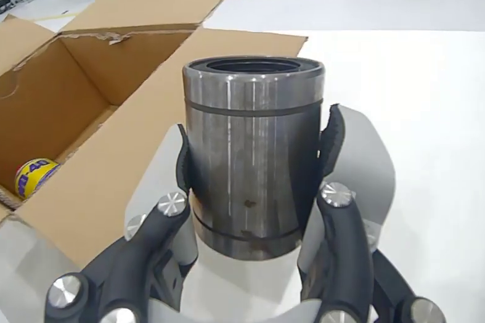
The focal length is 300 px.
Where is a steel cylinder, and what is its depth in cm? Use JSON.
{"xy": [252, 147], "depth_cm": 9.6}
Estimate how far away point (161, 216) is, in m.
0.086
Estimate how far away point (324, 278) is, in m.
0.072
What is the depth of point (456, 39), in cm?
40.8
